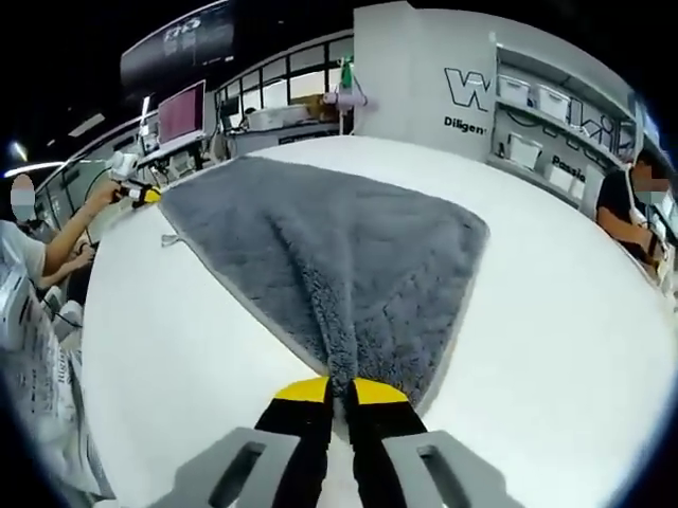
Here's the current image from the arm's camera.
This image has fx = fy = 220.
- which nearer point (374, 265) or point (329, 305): point (329, 305)
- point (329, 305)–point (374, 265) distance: 5.9 cm
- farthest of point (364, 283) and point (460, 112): point (460, 112)
